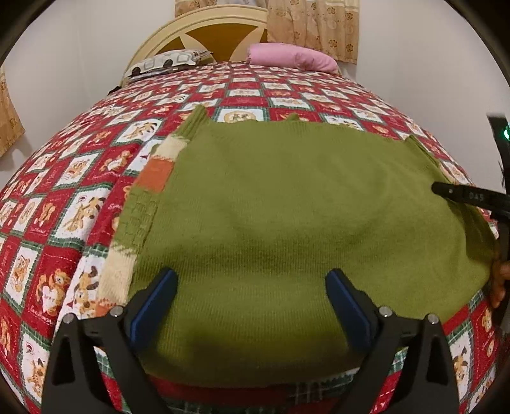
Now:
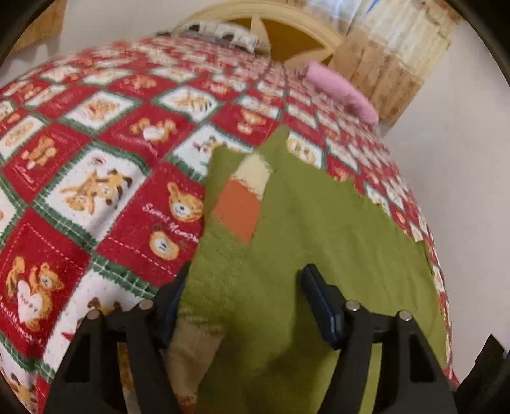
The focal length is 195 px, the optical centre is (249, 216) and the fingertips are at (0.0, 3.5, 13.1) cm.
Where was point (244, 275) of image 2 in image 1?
[157, 212]
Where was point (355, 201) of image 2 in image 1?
[295, 130]
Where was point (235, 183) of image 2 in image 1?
[151, 160]
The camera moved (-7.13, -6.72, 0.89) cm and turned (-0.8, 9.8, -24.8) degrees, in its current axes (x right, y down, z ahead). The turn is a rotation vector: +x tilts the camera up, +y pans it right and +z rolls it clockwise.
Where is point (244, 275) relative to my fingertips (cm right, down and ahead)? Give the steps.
In image 1: (157, 212)
Lens distortion: small
With the camera's turn undone = (157, 212) rotated by (0.8, -9.8, 24.8) degrees = (125, 159)
Disparity in x = 125 - 244 = -119 px
Pixels from centre = 125 - 249 = -124 px
Depth = (focal length * move right - pixels from centre * move ahead) / disparity = (195 * (-7.13) - (-124) * 0.89) / (-119) = (-1390.35 - (-110.36)) / (-119) = -1279.99 / (-119) = 10.8 cm
Right of the camera = (x - centre x) * depth / focal length = (244 - 249) * 10.8 / 195 = -0.3 cm
Down from the camera = (y - centre y) * depth / focal length = (275 - 216) * 10.8 / 195 = 3.3 cm
From the fingertips = (right, down, depth) - fingertips = (-0.3, 3.3, 10.8) - (0.0, 3.5, 13.1) = (-0.3, -0.2, -2.3) cm
Would the fingertips close on that exact spot? yes
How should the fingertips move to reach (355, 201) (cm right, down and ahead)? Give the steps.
In image 1: (295, 130)
Lens distortion: too large to triangulate
Depth ≈ 22.8 cm
Right of the camera ≈ 14.0 cm
Down from the camera ≈ -2.0 cm
From the fingertips = (right, down, depth) - fingertips = (14.0, -2.0, 22.8) - (0.0, 3.5, 13.1) = (14.0, -5.5, 9.7) cm
Would the fingertips close on that exact spot? no
